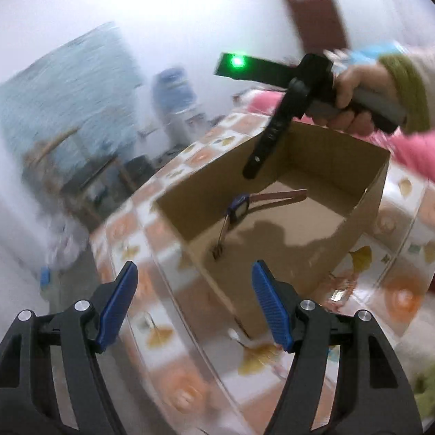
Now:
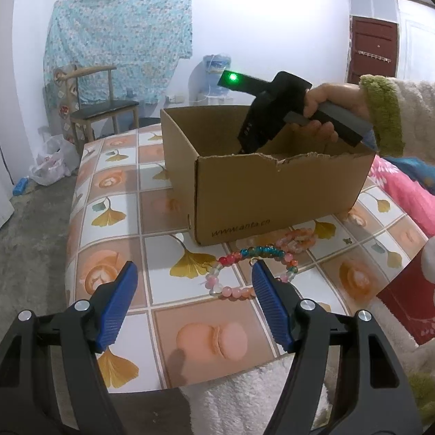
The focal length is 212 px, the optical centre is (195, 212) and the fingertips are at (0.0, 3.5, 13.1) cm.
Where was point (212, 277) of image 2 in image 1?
[277, 365]
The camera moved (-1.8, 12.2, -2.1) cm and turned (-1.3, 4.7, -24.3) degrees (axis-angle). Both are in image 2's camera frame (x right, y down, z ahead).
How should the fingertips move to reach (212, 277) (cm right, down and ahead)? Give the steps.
Match in image 1: (277, 365)
Lens distortion: too large to triangulate
Depth by eye ≈ 21.2 cm
Right of the camera ≈ 1.8 cm
Down from the camera ≈ 6.7 cm
Offset = (right, down, depth) - fingertips = (1.8, 6.7, 21.2) - (0.0, 3.5, 13.1) = (1.8, 3.2, 8.1) cm
Between the fingers? no
